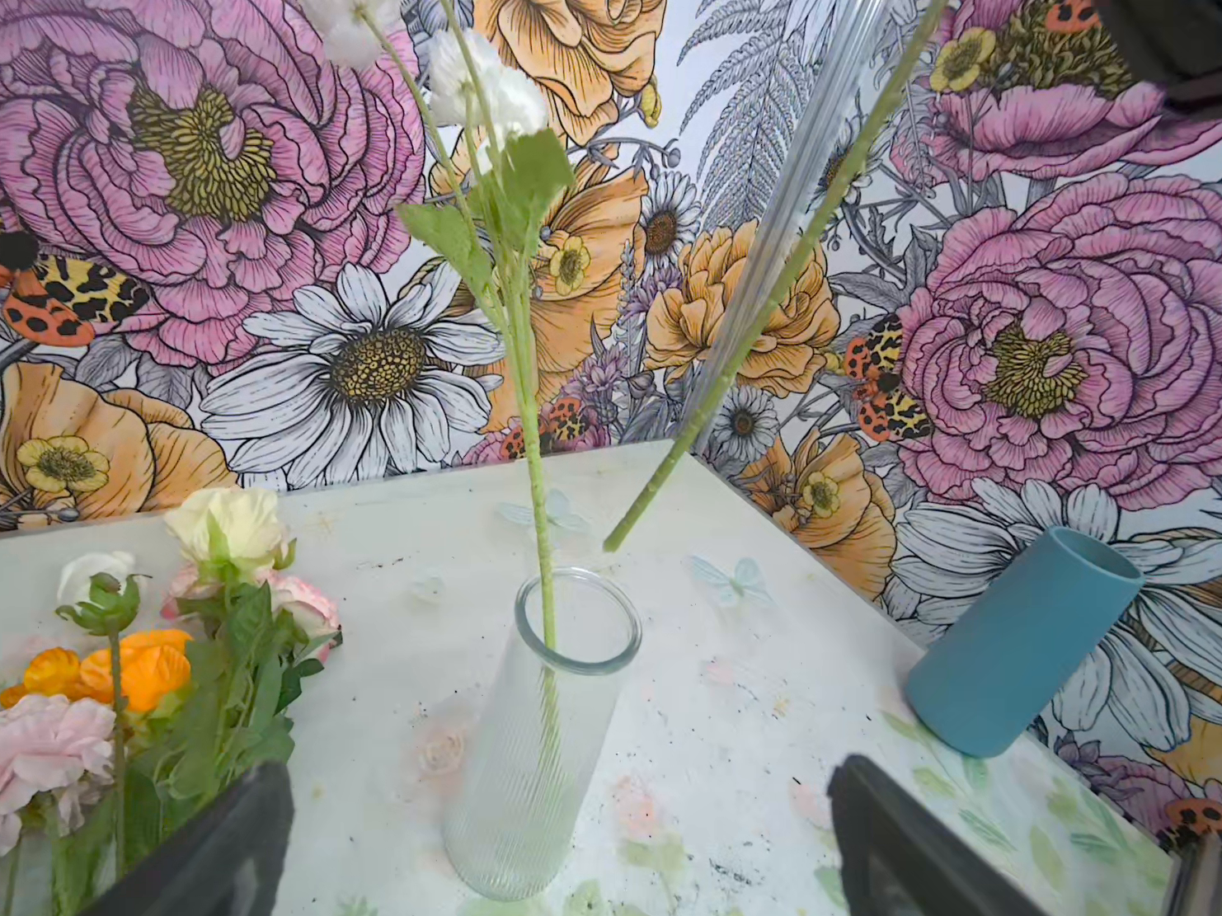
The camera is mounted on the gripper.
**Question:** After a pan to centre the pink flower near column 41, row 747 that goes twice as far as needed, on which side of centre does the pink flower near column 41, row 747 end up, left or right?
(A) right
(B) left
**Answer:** (A)

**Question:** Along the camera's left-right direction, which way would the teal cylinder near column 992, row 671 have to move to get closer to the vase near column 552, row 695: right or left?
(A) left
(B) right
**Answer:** (A)

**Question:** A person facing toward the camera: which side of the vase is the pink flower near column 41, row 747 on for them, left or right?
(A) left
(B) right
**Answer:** (B)

